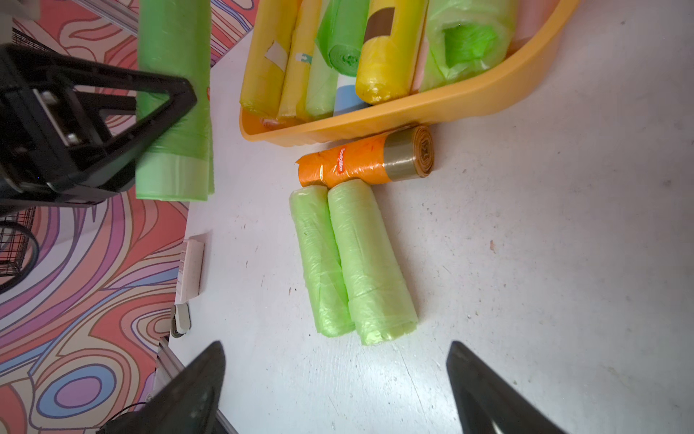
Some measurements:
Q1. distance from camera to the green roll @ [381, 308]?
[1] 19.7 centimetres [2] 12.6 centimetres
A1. 1

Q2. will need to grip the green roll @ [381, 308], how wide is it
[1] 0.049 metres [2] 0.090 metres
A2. 1

